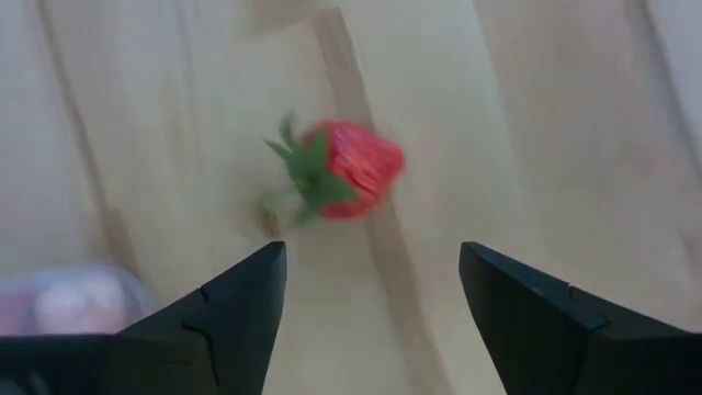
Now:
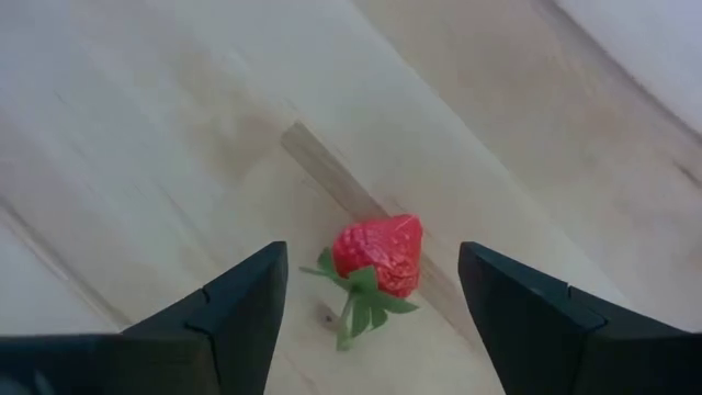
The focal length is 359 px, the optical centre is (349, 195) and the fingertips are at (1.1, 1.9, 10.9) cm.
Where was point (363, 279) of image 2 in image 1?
[319, 160]
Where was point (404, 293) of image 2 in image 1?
[360, 205]
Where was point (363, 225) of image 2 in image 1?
[345, 123]
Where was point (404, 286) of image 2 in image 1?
[361, 197]
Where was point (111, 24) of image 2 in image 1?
out of view
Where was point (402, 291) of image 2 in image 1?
[358, 201]
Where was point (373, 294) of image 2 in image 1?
[324, 180]
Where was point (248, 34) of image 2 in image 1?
out of view
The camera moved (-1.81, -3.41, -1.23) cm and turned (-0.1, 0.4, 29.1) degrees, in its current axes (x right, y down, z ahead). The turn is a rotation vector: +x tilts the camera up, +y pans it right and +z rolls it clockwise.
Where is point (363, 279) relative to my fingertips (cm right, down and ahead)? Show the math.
Match in image 1: (319, 160)
Lens distortion: small
Without the rotation = (319, 160) rotated by (0.1, -0.4, -29.1) degrees = (303, 179)
Shift in y = 179 − 279 = -100 px
Pixels from centre = 179 − 195 = -16 px
Depth = (focal length × move down − pixels from centre × move ahead) ÷ shift = (359 × (-3.41) − (-16) × (-1.23)) ÷ (-100) = (-1224.19 − 19.68) ÷ (-100) = -1243.87 ÷ (-100) = 12.4 cm
Right of the camera = (x − centre x) × depth ÷ focal length = (363 − 349) × 12.4 ÷ 359 = 0.5 cm
Down from the camera = (y − centre y) × depth ÷ focal length = (279 − 195) × 12.4 ÷ 359 = 2.9 cm
Offset = (right, down, depth) − fingertips = (0.5, 2.9, 12.4) − (1.1, 1.9, 10.9) = (-0.6, 1.0, 1.5) cm
Between the fingers? maybe
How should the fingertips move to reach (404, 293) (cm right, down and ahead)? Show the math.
Match in image 1: (360, 205)
Lens distortion: small
Without the rotation = (360, 205) rotated by (0.1, -0.4, -29.1) degrees = (361, 198)
Shift in y = 198 − 293 = -95 px
Pixels from centre = 198 − 195 = 3 px
Depth = (focal length × move down − pixels from centre × move ahead) ÷ shift = (359 × (-3.41) − 3 × (-1.23)) ÷ (-95) = (-1224.19 − (-3.69)) ÷ (-95) = -1220.5 ÷ (-95) = 12.8 cm
Right of the camera = (x − centre x) × depth ÷ focal length = (404 − 349) × 12.8 ÷ 359 = 2.0 cm
Down from the camera = (y − centre y) × depth ÷ focal length = (293 − 195) × 12.8 ÷ 359 = 3.5 cm
Offset = (right, down, depth) − fingertips = (2.0, 3.5, 12.8) − (1.1, 1.9, 10.9) = (0.9, 1.6, 1.9) cm
Between the fingers? no
